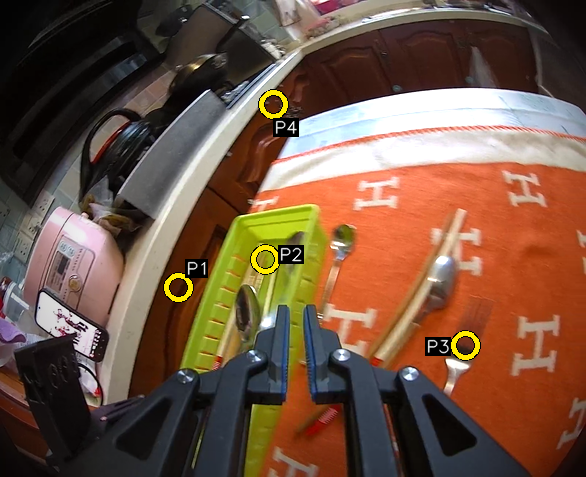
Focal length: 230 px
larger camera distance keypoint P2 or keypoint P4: keypoint P4
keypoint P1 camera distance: 0.354m
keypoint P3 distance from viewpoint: 0.118m
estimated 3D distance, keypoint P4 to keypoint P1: 0.553m
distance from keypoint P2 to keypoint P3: 0.232m
